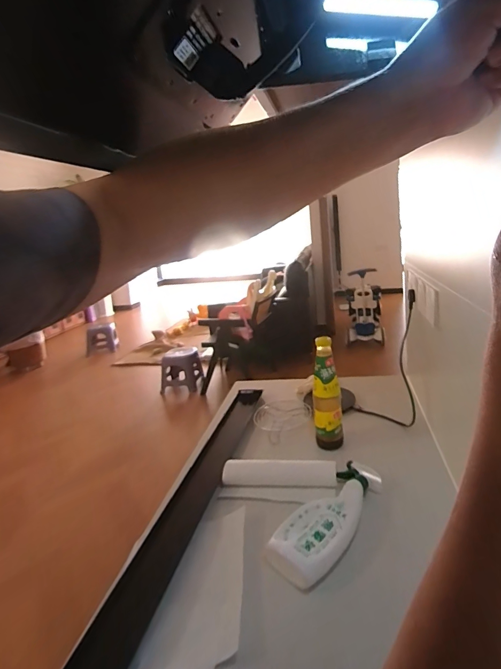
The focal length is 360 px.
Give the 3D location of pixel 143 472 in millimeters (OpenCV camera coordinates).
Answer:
(-452, 593, 1983)

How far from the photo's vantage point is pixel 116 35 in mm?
326

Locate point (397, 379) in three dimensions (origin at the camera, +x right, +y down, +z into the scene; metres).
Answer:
(0.484, 0.129, 1.145)

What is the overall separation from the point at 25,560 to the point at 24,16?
167.8 centimetres

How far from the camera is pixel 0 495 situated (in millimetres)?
1966

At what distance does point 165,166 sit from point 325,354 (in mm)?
671

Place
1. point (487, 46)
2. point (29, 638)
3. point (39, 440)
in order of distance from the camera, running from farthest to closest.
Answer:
point (39, 440)
point (29, 638)
point (487, 46)

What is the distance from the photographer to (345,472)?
2.608ft

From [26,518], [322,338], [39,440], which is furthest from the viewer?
[39,440]

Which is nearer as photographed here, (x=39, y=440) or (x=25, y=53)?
(x=25, y=53)

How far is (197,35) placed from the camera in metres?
0.230

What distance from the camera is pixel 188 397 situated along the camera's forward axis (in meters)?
2.790

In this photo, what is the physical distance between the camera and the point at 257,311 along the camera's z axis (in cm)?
272.5

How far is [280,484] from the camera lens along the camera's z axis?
0.815 m

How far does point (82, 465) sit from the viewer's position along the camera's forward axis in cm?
213.1

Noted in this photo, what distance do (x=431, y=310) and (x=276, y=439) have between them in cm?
49.2

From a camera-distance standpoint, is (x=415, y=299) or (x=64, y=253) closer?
(x=64, y=253)

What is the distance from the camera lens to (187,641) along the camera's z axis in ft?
1.857

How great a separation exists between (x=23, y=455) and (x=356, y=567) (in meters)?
2.085

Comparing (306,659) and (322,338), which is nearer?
(306,659)

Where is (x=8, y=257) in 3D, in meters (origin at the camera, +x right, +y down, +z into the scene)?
(-0.134, -0.049, 0.232)

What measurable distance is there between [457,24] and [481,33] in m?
0.016

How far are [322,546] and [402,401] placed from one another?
1.665 ft
